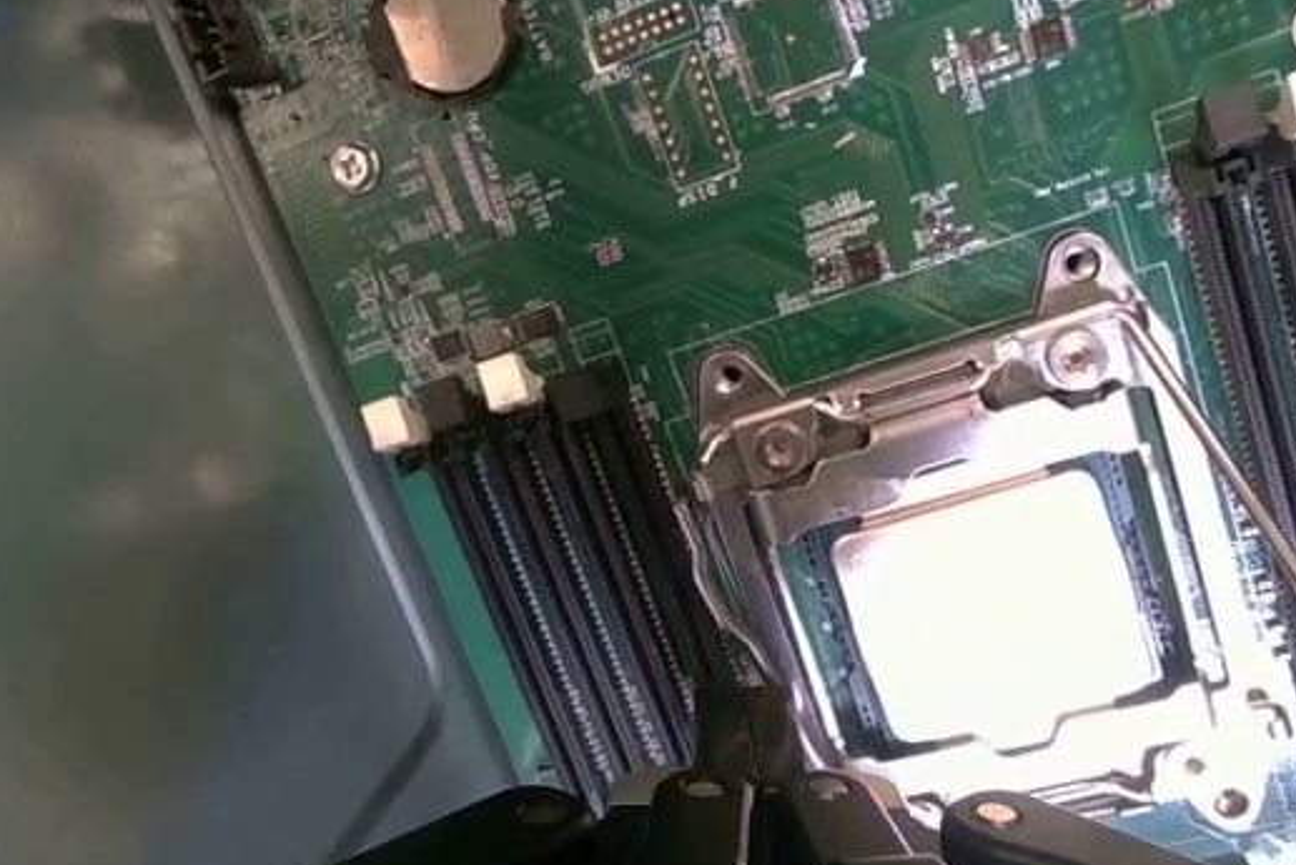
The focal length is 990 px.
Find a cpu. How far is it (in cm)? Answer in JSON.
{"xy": [1008, 602], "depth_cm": 15.6}
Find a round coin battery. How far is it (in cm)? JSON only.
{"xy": [447, 26], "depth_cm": 15.1}
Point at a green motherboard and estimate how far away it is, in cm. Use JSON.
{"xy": [622, 176], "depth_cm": 15.7}
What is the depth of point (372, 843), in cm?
14.6
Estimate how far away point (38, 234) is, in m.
0.122
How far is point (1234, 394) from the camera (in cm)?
14.8
